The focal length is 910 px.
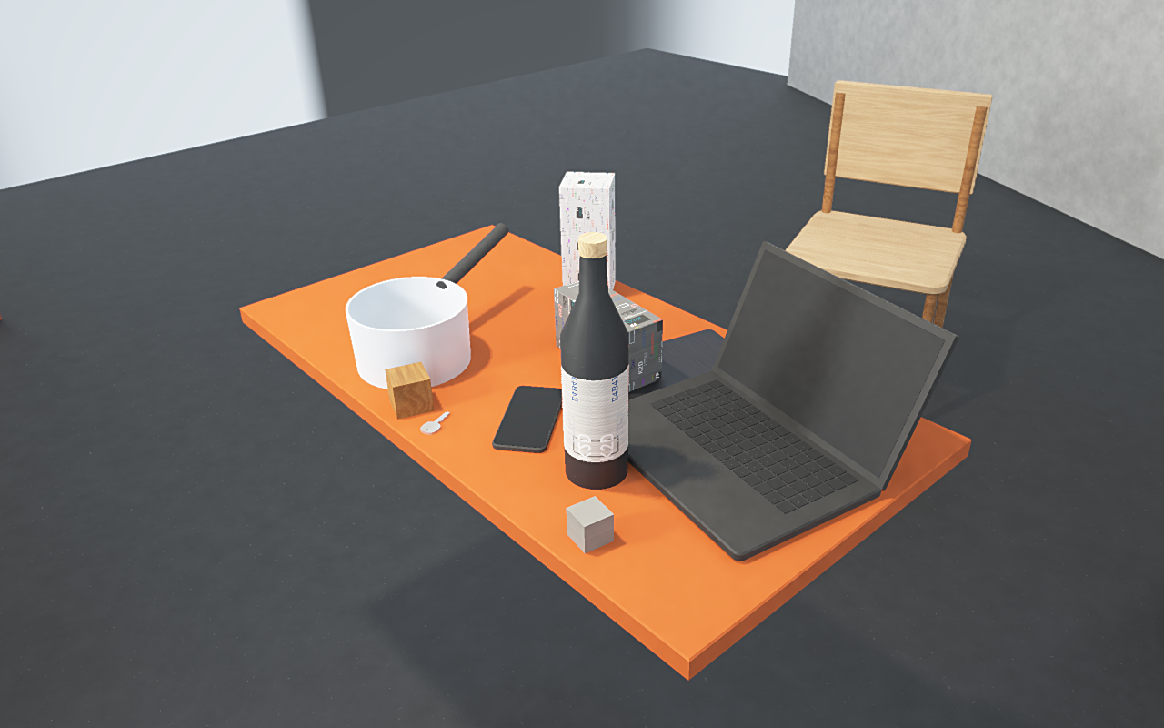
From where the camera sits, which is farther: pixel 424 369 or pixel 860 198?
pixel 860 198

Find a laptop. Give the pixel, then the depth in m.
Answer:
[790, 408], 1.146 m

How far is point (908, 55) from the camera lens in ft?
15.66

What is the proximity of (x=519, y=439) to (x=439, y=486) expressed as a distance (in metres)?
1.31

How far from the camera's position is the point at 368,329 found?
4.008 feet

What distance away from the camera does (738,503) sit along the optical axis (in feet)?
3.33

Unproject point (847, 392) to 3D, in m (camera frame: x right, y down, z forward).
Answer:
(0.316, 0.034, 1.079)

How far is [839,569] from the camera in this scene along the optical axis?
2.10 metres

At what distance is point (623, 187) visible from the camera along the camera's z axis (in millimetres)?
4363

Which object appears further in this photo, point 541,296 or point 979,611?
point 979,611

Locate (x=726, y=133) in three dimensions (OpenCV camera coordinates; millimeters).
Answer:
(809, -1294, 5088)

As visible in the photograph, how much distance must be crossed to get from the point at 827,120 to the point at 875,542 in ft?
12.04

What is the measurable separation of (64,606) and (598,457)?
162.1cm

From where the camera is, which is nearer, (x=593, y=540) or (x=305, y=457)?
(x=593, y=540)

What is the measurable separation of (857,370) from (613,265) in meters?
0.54

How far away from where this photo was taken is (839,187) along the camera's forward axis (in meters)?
4.29

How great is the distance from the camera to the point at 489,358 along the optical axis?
133.2 cm

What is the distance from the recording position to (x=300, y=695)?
1.82 m
